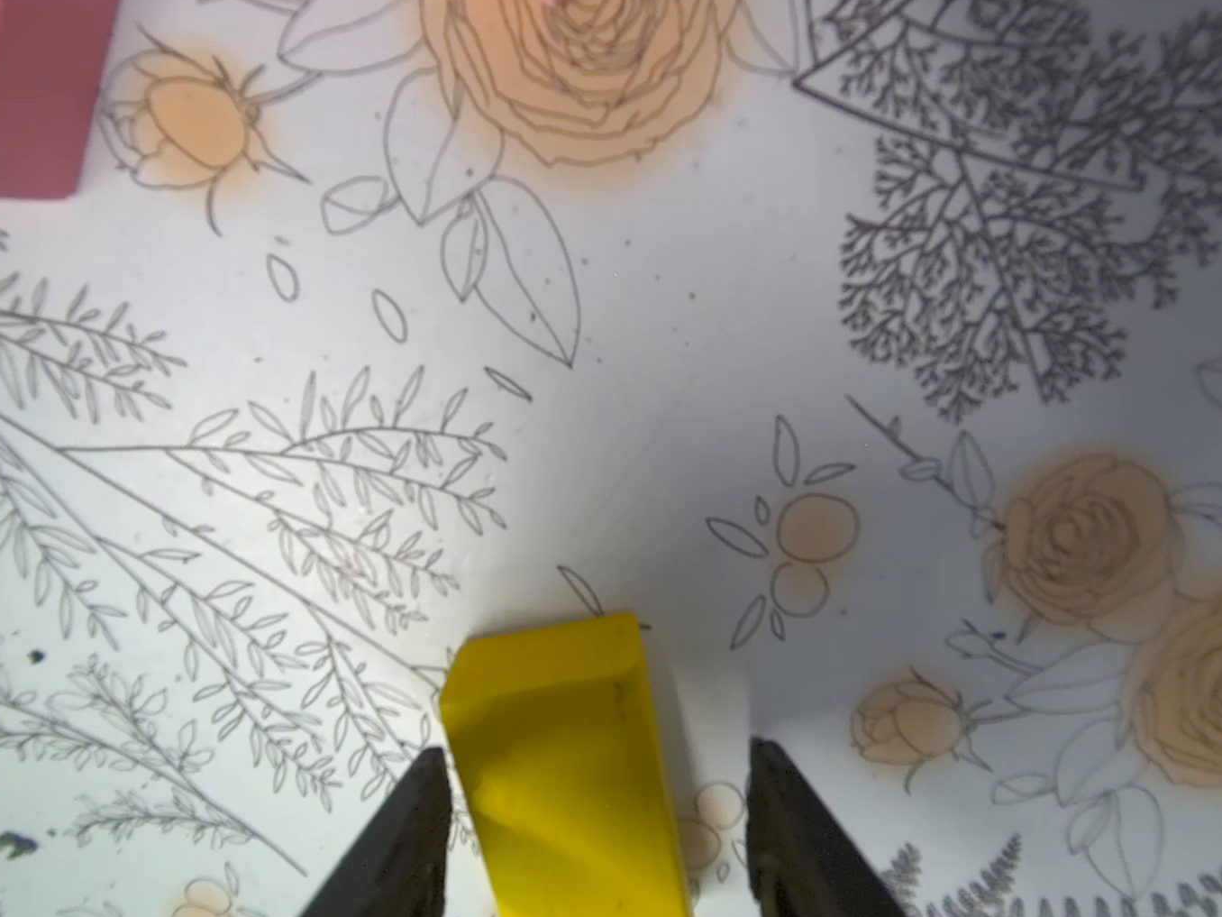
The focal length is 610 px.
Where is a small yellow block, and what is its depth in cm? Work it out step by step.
Location: (544, 701)
Opposite edges: (475, 825), (666, 789)
Size in the image = sqrt((666 - 475)^2 + (825 - 789)^2) = 194 px
Physical size: about 2.8 cm
Depth = focal length * physical size / size in the image = 610 * 2.8 / 194 = 8.8 cm
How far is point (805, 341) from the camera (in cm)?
9.0
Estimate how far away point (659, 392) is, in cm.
9.3
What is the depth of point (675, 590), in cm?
10.1
